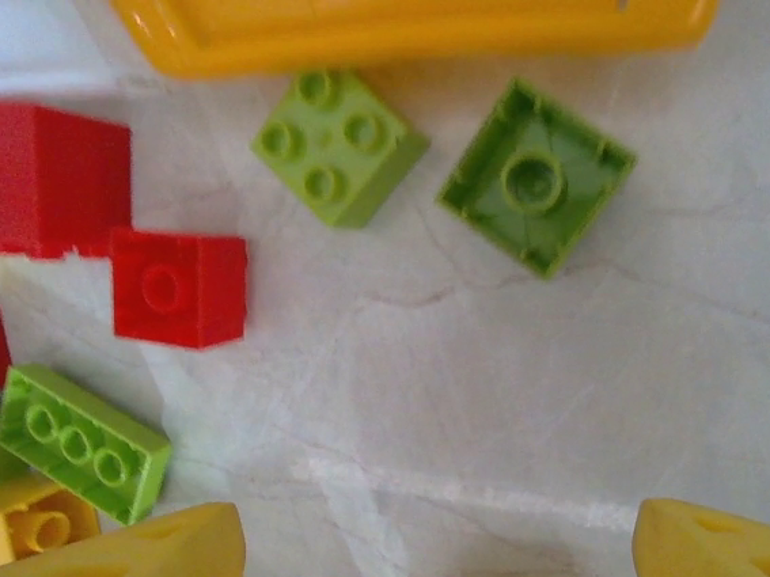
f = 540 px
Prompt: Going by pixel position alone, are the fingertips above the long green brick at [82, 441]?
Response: no

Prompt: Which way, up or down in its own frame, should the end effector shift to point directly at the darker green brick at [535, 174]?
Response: up

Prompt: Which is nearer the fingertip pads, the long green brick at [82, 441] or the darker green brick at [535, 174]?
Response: the darker green brick

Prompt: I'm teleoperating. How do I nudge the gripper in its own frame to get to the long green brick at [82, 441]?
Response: 12.2 centimetres to the left, 4.4 centimetres down, 7.9 centimetres forward

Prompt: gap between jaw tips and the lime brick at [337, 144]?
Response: 9.1 centimetres

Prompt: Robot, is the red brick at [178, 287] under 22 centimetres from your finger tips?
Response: yes

